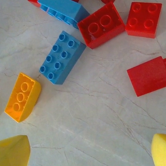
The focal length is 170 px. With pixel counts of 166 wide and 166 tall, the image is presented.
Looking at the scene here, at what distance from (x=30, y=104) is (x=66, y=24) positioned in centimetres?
12.3

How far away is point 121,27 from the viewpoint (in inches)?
7.03

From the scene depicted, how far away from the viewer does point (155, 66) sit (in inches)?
6.58

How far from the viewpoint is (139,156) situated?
18.4cm

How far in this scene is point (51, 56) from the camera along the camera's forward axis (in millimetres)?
210

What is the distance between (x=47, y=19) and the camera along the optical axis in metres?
0.245

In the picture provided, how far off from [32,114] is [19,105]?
0.026 metres

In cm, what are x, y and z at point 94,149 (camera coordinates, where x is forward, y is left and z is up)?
(20.7, -1.5, -8.3)

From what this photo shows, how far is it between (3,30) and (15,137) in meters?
0.249

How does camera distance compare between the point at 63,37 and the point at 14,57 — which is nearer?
the point at 63,37

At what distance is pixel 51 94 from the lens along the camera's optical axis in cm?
23.6

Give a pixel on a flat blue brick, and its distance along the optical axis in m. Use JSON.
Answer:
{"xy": [62, 57], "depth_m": 0.202}

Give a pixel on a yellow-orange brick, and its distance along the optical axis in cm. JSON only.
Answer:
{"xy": [22, 97], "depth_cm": 23.6}

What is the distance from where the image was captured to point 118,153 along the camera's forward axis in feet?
0.637

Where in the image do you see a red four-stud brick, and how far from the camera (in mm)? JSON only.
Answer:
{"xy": [143, 19], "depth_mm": 169}

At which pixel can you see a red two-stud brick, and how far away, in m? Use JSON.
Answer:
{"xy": [100, 24], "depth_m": 0.190}

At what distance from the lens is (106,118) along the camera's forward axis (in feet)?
0.662

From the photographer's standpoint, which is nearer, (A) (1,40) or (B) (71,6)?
(B) (71,6)

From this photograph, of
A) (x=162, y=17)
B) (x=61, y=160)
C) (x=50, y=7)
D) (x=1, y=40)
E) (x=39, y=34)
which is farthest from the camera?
(x=1, y=40)

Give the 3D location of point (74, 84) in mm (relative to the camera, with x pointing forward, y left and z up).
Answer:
(222, 11, -2)

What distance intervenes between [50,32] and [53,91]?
0.284 ft
